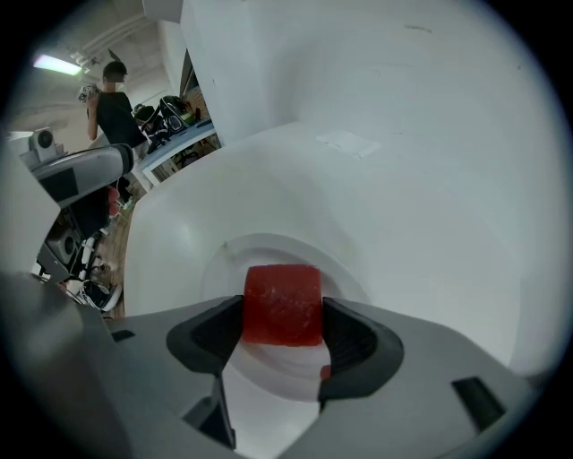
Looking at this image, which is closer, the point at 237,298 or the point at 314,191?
the point at 237,298

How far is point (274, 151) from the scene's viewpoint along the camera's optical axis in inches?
10.92

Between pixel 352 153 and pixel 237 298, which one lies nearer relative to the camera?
pixel 237 298

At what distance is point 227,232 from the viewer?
6.93 inches

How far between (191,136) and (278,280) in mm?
1136

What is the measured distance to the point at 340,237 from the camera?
14.9cm

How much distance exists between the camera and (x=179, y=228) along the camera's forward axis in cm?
19.7

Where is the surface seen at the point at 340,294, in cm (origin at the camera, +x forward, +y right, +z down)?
(11.3, 5.0, 5.9)

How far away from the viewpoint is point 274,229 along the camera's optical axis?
168 mm

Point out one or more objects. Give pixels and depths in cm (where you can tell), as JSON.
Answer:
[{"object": "small white round plate", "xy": [268, 244], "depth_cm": 14.5}, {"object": "person", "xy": [115, 98]}]

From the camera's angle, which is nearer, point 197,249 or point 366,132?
point 197,249

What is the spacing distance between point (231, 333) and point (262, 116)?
714 mm

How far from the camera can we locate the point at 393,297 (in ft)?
0.345

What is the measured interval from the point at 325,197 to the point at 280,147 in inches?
7.53

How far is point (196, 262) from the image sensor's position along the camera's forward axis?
0.159 m

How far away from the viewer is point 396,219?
0.149m

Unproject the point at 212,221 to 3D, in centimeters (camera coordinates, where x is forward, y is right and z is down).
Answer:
(19.1, -11.2, -1.3)

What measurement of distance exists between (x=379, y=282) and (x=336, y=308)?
81 millimetres
